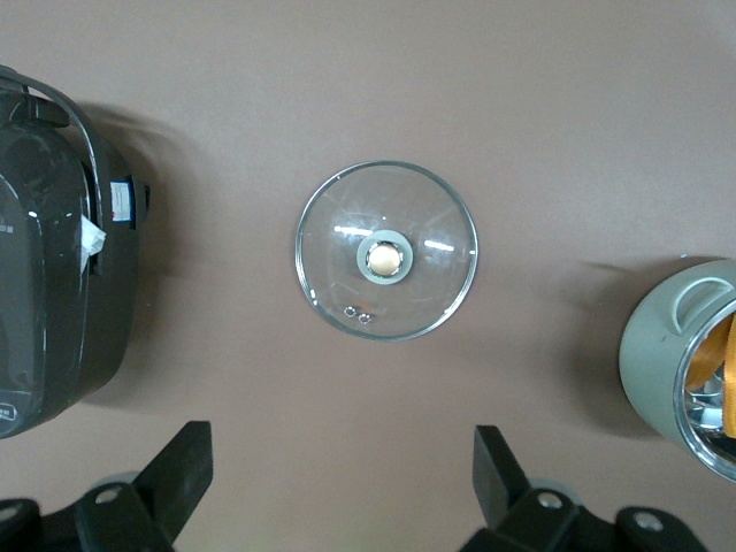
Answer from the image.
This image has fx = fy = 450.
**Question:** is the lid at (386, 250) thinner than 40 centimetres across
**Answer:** Yep.

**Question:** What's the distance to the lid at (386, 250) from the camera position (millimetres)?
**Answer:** Approx. 535 millimetres.

